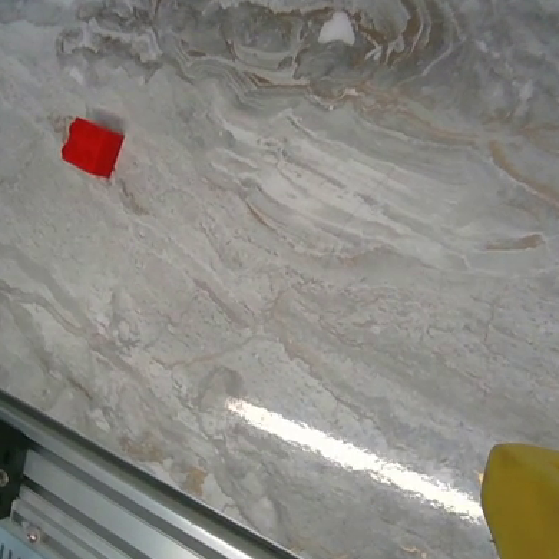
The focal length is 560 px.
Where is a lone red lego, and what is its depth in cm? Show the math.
Position in the image: (92, 148)
Edge pixels: (69, 139), (116, 158)
Size in pixels = √((116 − 69)² + (158 − 139)²) = 51 px
Real size ≈ 3.4 cm
Depth = focal length × real size ÷ size in pixels = 560 × 3.4 ÷ 51 = 37.3 cm
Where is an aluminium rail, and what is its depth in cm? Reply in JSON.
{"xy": [126, 522], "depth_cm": 38.1}
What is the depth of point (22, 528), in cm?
43.3
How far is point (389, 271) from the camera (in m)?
0.292
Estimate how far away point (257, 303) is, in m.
0.331
